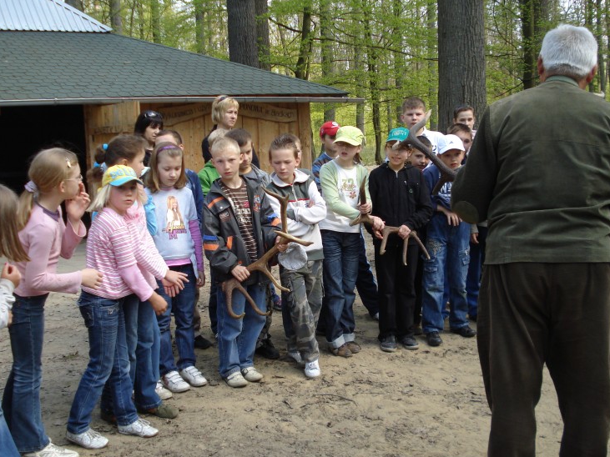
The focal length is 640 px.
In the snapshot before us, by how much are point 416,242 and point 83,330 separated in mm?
3315

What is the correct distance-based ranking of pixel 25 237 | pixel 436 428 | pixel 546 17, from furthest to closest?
pixel 546 17 > pixel 436 428 > pixel 25 237

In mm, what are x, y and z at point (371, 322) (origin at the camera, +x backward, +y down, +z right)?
(-6218, 914, 650)

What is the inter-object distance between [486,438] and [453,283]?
211 centimetres

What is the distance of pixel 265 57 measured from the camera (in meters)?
16.0

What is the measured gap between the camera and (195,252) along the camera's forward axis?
479 centimetres

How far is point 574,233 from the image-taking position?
267cm

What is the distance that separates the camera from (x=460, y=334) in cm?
577

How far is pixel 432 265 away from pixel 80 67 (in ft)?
28.0

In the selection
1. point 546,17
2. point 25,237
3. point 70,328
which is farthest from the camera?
point 546,17

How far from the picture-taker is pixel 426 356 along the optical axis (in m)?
5.27

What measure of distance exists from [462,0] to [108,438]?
23.1 ft

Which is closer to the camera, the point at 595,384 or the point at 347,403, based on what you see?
the point at 595,384

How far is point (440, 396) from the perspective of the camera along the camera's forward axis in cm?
446

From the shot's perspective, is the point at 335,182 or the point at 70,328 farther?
the point at 70,328

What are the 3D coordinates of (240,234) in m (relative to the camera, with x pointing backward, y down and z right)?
(-4.62, 0.05, -0.46)

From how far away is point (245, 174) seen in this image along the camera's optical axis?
4.81 m

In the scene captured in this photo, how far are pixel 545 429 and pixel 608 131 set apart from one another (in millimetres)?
2055

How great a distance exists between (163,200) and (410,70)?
55.8 ft

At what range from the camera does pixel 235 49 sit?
46.0 ft

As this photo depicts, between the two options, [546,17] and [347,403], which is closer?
[347,403]

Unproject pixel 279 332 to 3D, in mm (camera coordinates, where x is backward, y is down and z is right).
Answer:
(-6003, 977, -243)

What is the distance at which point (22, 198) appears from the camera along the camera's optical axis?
3396mm
